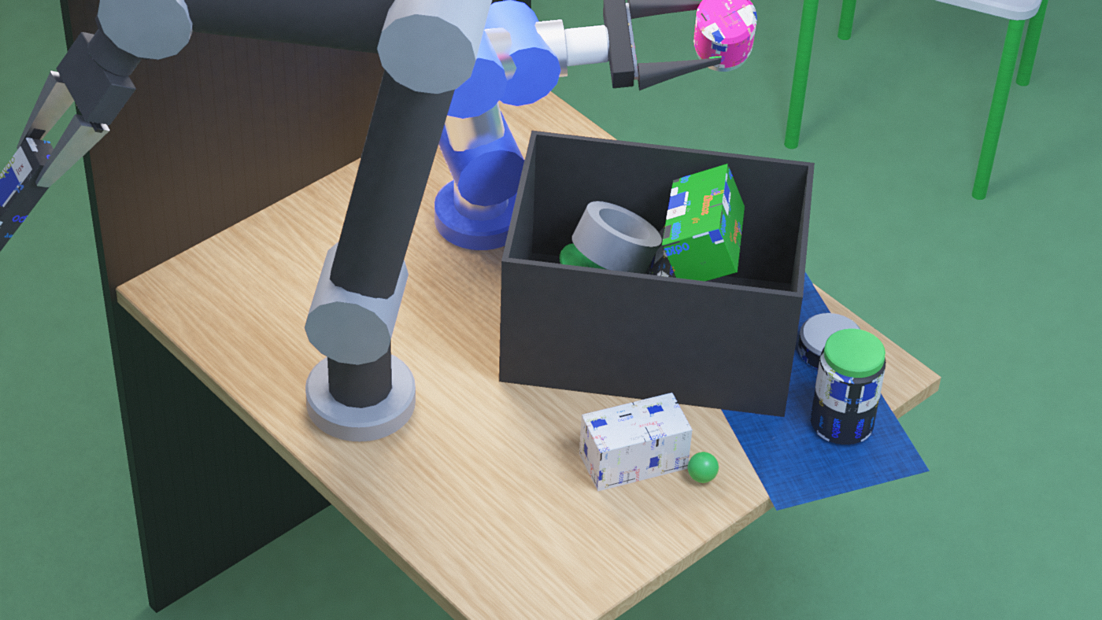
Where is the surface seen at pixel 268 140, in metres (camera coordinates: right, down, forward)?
(-0.394, -0.236, 3.159)

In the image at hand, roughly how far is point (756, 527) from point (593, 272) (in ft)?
3.462

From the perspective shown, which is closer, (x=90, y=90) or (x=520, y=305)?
(x=90, y=90)

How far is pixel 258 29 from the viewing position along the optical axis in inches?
100.97

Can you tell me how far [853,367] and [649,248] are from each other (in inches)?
12.92

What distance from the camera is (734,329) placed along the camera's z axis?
2.880 m

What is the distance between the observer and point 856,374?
9.356 feet

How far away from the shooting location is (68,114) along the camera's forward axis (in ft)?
14.685

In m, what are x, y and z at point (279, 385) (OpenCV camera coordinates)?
(-0.358, 0.099, 2.991)

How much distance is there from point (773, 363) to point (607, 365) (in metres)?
0.217

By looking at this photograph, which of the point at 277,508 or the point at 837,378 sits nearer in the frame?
the point at 837,378

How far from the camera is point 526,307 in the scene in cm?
290.4

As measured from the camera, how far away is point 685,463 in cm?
290.0

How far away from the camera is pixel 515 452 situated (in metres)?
2.919

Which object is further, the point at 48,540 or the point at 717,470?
the point at 48,540

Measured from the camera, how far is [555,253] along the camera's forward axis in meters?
3.179

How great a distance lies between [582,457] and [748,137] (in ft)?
5.605
